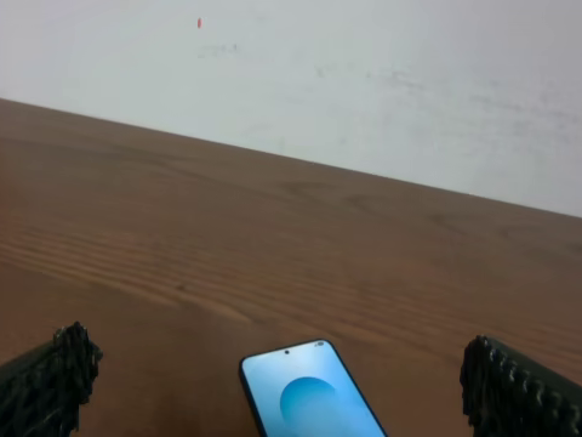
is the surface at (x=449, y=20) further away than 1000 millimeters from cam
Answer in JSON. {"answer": false}
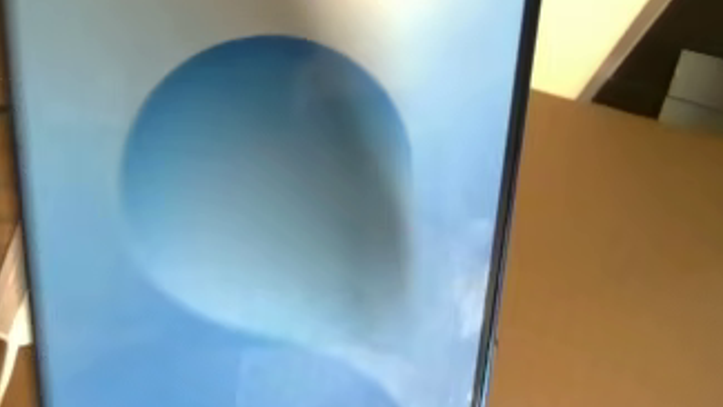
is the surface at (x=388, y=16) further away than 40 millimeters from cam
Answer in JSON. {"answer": true}
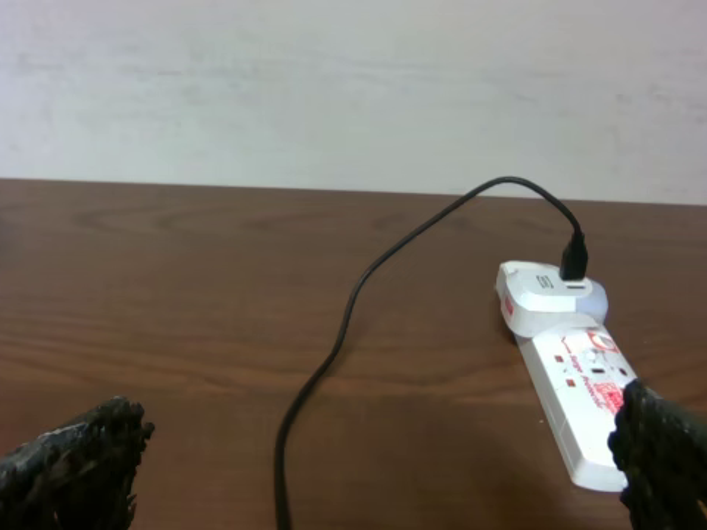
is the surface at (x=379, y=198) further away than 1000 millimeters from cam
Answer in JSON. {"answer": false}
